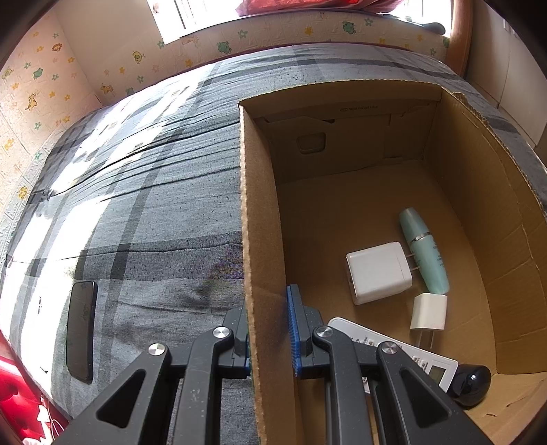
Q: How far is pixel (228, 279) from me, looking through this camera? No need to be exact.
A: 20 centimeters.
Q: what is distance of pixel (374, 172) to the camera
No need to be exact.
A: 23 centimeters.
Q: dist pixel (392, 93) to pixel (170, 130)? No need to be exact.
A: 44 centimeters.
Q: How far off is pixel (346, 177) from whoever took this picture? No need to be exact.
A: 24 centimeters.
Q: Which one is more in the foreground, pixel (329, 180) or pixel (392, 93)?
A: Pixel (392, 93).
